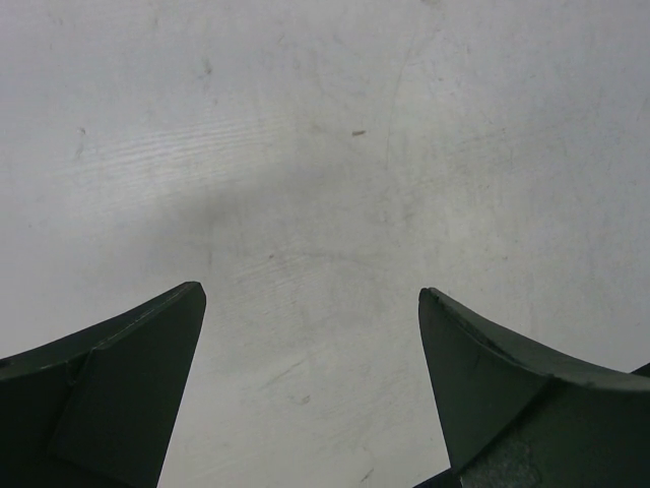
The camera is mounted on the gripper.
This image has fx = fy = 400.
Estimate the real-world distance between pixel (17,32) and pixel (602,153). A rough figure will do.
As the crow flies, pixel (17,32) to pixel (602,153) is 51 cm.
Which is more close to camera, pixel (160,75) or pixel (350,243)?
Pixel (160,75) and pixel (350,243) differ in depth, and the closer of them is pixel (160,75).
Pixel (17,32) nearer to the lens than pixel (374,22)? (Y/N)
Y
